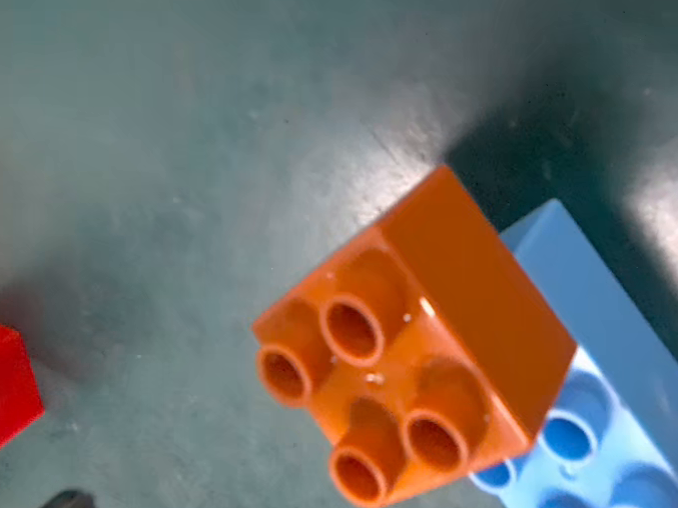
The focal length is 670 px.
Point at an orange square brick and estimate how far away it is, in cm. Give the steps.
Pixel: (414, 344)
Opposite edges: (338, 250), (492, 465)
Size in pixels = √((492 - 338)² + (465 - 250)²) = 264 px
Real size ≈ 3.1 cm
Depth = focal length × real size / size in pixels = 670 × 3.1 / 264 = 7.9 cm
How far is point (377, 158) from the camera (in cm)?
12.8
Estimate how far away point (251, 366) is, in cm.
16.8
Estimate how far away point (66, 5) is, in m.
0.158
